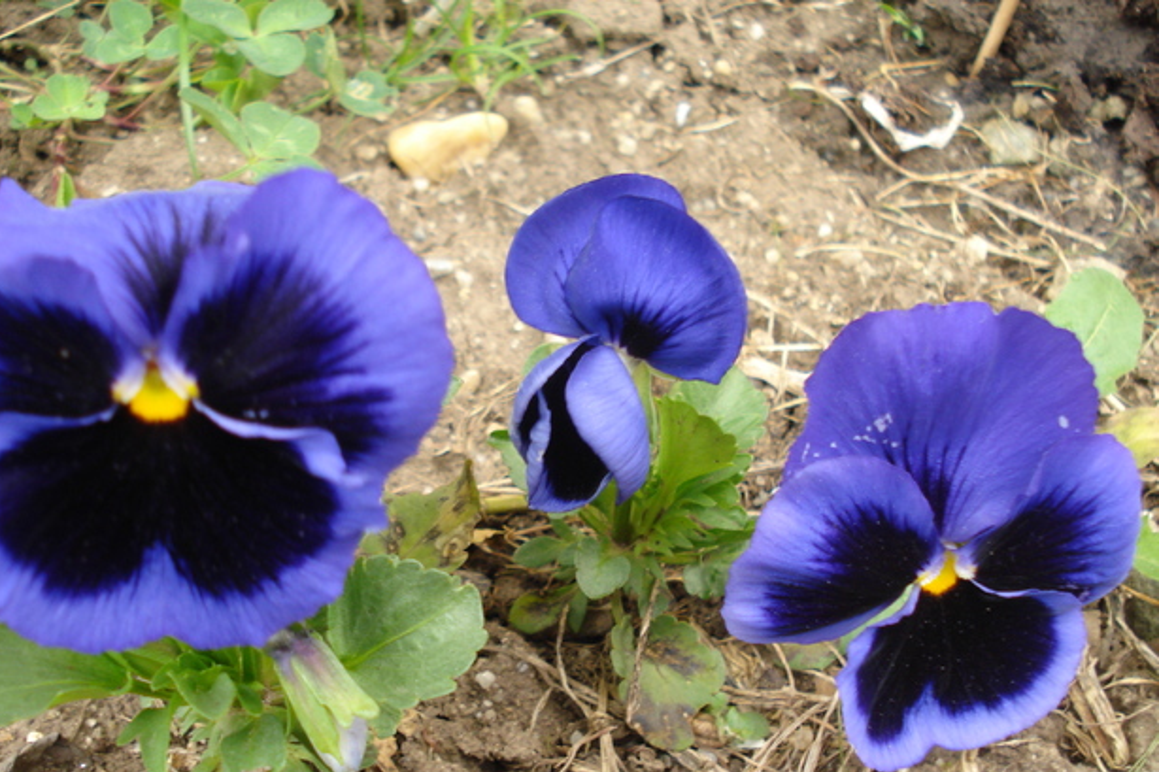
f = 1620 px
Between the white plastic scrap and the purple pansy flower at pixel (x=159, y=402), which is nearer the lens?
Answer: the purple pansy flower
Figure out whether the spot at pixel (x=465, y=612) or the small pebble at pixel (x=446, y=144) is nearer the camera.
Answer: the spot at pixel (x=465, y=612)
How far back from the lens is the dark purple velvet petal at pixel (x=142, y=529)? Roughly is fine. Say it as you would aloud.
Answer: one hundred seventy-seven millimetres
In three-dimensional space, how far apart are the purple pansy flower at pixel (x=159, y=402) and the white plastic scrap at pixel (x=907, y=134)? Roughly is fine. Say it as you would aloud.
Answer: two hundred twenty-eight millimetres
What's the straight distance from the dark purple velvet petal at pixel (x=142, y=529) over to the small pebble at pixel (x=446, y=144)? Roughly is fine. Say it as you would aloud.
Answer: one hundred seventy-seven millimetres
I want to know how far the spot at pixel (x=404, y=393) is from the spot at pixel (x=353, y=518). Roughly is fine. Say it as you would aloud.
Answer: fifteen millimetres
